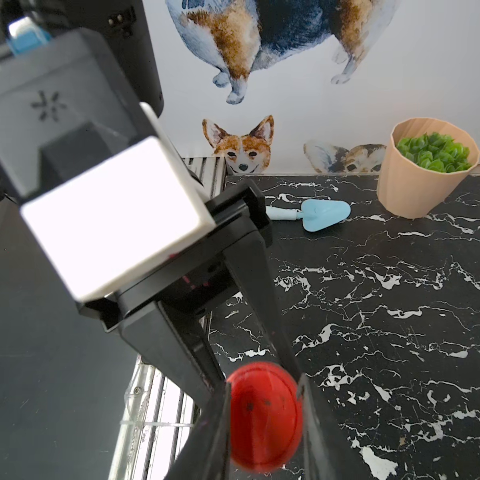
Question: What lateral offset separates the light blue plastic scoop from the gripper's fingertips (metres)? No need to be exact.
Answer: 0.09 right

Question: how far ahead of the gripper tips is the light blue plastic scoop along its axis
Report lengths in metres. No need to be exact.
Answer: 0.41

